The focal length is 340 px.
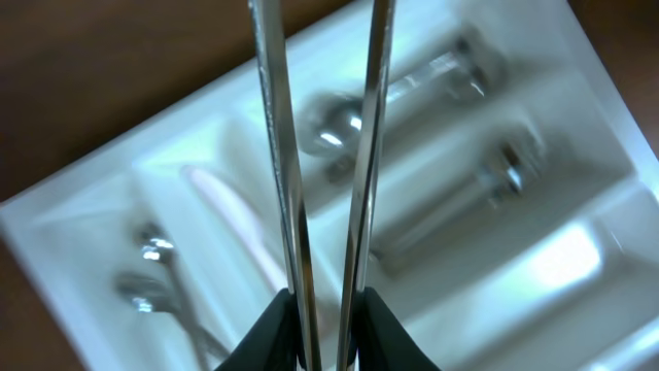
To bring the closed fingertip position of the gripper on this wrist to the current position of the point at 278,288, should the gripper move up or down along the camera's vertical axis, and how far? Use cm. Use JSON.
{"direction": "down", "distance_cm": 5.3}

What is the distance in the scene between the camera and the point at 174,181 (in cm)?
26.9

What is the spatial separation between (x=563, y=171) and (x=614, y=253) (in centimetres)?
8.9

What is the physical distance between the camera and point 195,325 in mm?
279

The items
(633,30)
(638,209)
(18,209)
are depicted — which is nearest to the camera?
(18,209)

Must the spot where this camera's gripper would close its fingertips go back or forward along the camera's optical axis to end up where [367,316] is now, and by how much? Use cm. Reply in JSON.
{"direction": "back", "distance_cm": 1.9}

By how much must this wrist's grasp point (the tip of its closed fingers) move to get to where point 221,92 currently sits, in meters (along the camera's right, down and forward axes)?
(-0.078, -0.102, 0.146)

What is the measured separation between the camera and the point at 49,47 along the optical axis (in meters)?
0.283

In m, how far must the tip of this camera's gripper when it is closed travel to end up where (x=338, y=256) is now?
0.192

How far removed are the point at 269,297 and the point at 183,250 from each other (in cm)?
8.1

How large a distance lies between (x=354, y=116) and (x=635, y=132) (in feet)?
0.714

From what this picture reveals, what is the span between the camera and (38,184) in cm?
23.6

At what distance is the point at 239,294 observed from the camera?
28.1cm

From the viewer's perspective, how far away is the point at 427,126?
0.290 m

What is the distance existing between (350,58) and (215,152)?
0.434 ft

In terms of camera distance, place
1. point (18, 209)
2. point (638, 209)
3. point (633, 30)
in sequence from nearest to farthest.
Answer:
point (18, 209) < point (638, 209) < point (633, 30)

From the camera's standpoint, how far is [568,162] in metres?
0.290

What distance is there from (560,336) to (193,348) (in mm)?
312

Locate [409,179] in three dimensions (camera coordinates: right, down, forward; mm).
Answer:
(67, -6, 289)

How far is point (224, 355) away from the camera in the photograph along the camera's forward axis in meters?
0.280

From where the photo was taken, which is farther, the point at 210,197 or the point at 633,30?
the point at 633,30

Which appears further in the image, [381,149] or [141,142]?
[381,149]

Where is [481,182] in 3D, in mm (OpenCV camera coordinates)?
(132, -3, 292)

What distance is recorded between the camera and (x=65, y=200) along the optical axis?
0.232 m

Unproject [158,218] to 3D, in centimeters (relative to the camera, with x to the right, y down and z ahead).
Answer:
(-14.5, 2.7, 27.8)

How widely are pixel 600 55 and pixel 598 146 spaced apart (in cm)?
10.2

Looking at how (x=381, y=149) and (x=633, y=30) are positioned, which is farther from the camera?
(x=633, y=30)
